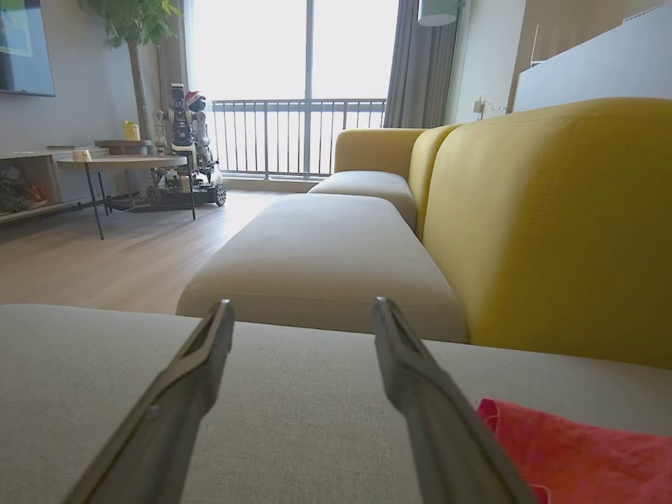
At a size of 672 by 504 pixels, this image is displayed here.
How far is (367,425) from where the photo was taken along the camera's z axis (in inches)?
11.36

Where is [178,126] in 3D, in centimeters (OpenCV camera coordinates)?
(-116.1, -93.4, 246.2)

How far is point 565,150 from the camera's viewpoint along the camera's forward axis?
0.491 m

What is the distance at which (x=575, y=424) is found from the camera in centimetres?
26.2

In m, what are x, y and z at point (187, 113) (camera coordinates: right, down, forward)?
(-1.096, -1.030, 2.473)

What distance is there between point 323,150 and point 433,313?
2985mm

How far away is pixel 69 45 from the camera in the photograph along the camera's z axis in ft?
7.158

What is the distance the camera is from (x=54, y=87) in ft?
6.685

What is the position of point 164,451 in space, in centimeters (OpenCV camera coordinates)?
(-3.1, 3.7, 6.1)

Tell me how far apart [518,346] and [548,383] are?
203mm

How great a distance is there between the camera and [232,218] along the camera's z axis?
2412 millimetres

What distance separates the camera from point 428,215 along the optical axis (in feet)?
4.528

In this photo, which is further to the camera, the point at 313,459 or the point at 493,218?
the point at 493,218

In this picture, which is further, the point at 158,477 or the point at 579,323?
the point at 579,323

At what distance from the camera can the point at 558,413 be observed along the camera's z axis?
32.4cm

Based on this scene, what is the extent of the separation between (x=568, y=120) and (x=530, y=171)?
7.8 centimetres

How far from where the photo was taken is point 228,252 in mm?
787

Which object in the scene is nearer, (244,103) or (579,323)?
(579,323)

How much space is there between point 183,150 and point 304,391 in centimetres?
255.5

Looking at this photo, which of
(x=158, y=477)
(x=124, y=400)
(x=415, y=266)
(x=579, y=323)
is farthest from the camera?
(x=415, y=266)

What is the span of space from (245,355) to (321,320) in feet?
0.870

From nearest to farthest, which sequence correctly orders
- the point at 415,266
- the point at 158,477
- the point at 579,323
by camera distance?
1. the point at 158,477
2. the point at 579,323
3. the point at 415,266

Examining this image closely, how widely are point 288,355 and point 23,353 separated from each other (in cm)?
30.3
